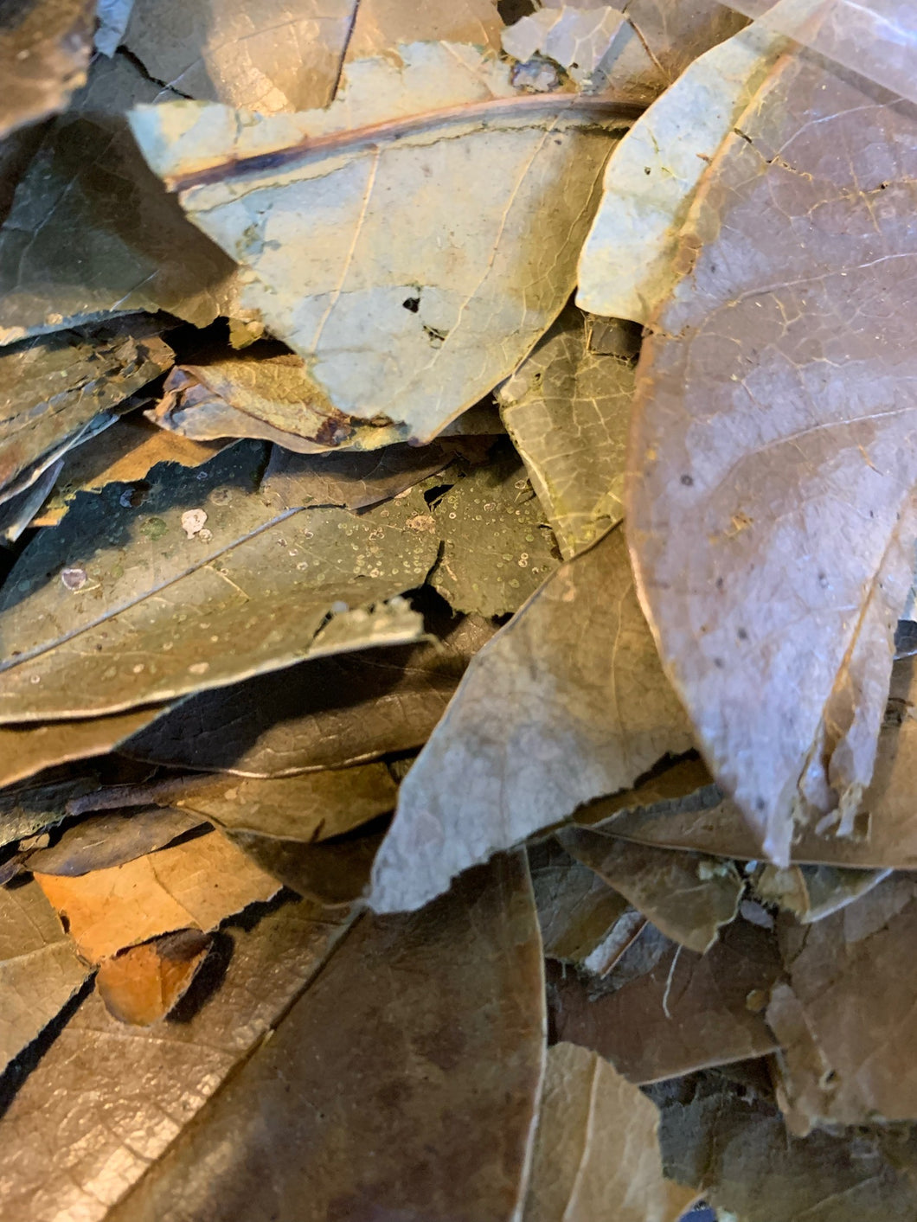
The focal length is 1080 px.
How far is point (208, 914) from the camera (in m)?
0.093
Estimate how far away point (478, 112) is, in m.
0.086
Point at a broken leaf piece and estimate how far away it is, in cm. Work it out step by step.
Pixel: (384, 233)
Endpoints: (182, 204), (582, 233)
Span in the image = √((582 - 182)² + (233 - 204)²) = 401 px
Physical span ≈ 3.2 cm
Depth = focal length · physical span / span in the image = 1080 · 3.2 / 401 = 8.6 cm
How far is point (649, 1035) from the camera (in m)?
0.095
